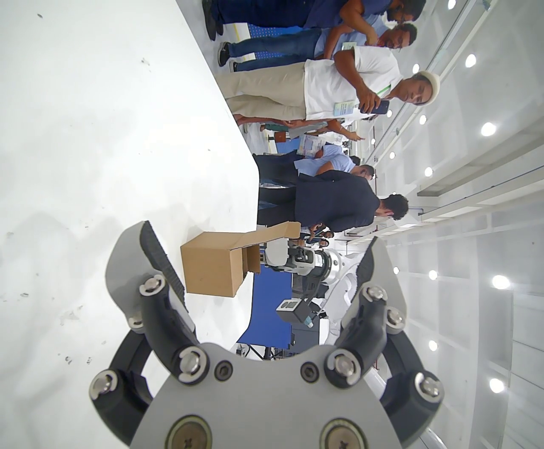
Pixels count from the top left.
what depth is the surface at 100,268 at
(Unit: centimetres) 18.1 centimetres
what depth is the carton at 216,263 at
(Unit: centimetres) 30.4 centimetres
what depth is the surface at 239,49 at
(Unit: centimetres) 180.7 centimetres
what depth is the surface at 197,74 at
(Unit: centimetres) 33.4 centimetres
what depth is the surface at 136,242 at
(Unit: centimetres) 8.6 centimetres
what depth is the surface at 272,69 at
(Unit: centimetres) 139.1 centimetres
